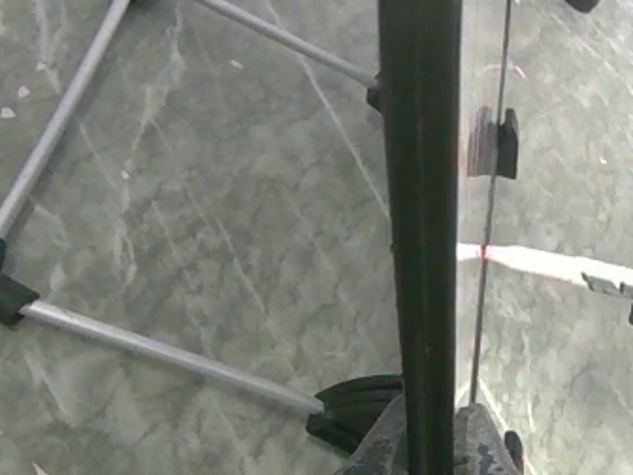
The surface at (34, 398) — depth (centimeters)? 21.6
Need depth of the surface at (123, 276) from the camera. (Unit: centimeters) 24.9
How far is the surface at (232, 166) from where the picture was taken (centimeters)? 29.6
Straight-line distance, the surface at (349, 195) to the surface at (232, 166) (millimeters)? 48
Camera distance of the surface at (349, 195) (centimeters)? 31.9
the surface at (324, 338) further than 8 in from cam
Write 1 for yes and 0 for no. 1
